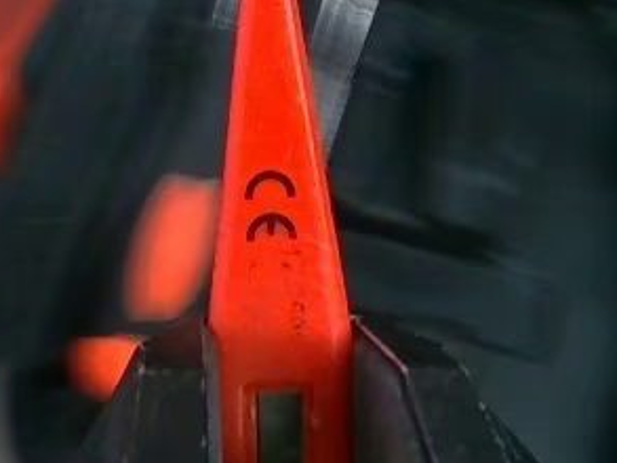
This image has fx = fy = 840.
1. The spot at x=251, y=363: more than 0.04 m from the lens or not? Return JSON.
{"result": true}
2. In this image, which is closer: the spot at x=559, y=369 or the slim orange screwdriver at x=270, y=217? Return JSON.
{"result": "slim orange screwdriver at x=270, y=217"}
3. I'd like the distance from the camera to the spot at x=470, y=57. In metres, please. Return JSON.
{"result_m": 0.203}
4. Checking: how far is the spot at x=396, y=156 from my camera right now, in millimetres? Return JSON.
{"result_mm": 193}
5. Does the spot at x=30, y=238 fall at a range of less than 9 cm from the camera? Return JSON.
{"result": false}
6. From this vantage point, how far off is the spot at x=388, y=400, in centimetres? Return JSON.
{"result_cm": 7.8}
